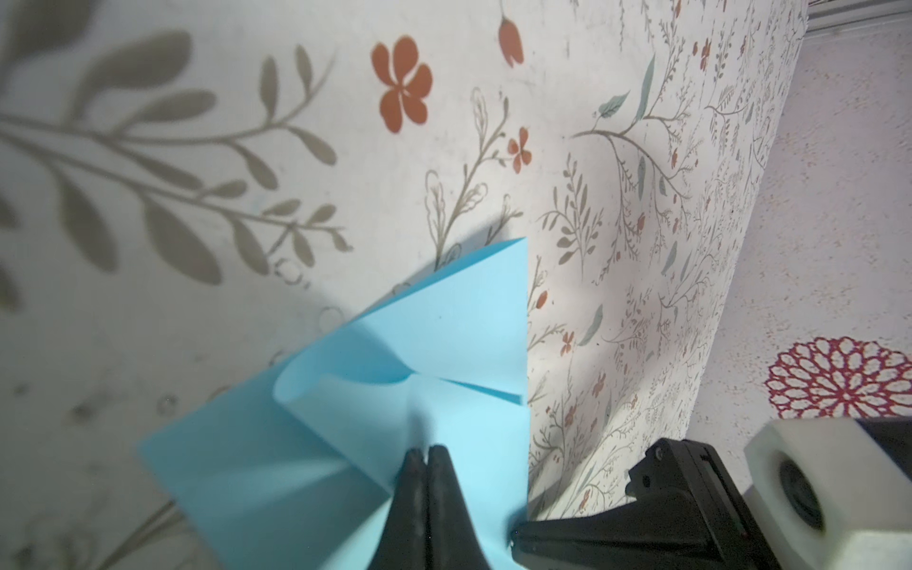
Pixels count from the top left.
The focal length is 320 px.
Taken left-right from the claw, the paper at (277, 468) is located 3.2 cm left.
